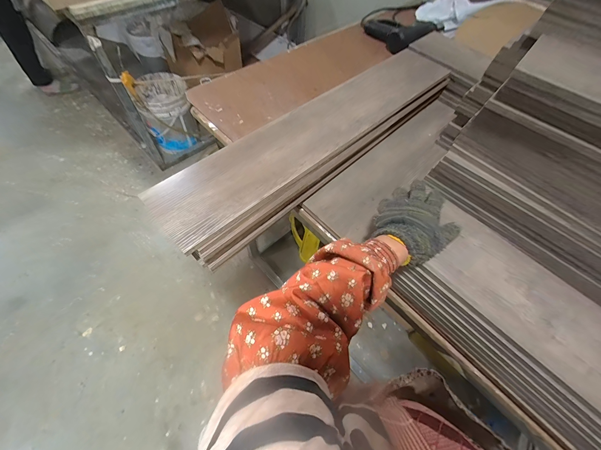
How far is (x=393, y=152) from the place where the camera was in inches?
24.57

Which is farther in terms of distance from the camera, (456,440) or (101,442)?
(101,442)

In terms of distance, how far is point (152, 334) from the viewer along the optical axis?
1.162m

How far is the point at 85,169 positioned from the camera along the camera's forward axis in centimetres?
162.0

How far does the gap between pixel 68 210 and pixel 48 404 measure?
95.5cm

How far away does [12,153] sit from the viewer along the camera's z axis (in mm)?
1673

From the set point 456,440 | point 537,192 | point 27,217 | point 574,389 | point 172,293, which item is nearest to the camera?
point 456,440

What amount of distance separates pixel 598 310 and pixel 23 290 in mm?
1916

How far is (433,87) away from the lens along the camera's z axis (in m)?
0.714

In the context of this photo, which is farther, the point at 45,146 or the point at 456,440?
the point at 45,146

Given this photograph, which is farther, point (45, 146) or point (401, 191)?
point (45, 146)

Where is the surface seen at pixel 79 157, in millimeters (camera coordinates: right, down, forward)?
(-1397, -425, 1666)

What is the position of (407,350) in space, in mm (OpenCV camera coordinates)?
(492, 576, 1209)

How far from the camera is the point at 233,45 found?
1.699 meters

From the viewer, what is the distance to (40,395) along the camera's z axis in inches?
39.53

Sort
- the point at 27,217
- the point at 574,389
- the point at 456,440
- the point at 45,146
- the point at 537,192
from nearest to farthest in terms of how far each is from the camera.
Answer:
1. the point at 456,440
2. the point at 574,389
3. the point at 537,192
4. the point at 27,217
5. the point at 45,146

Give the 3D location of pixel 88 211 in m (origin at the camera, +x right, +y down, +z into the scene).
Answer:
(-1.176, -0.074, 1.462)

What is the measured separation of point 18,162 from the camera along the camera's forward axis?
5.339 ft

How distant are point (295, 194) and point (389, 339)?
1.048 meters

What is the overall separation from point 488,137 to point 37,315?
5.712ft

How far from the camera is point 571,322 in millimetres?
355

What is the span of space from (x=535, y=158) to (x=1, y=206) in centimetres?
231.3

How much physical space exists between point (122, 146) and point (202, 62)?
0.757 m
